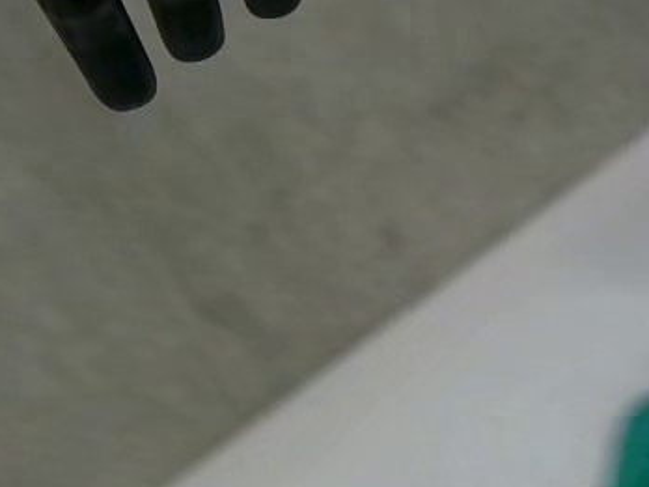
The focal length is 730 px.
Work out how far point x=616, y=292 is from the camera's viewpoint. (in cm) No need to be exact.
Answer: 48 centimeters.
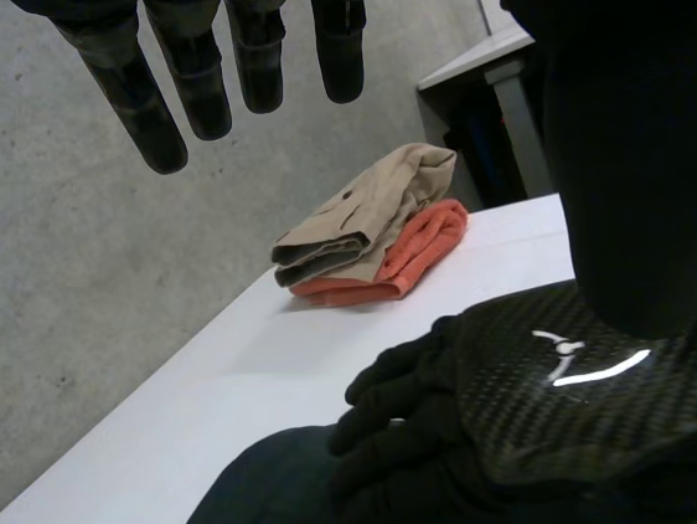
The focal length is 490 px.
Work out how far point x=530, y=140 is from the camera's viewpoint. (in cm) No need to be exact.
Answer: 162 centimeters.
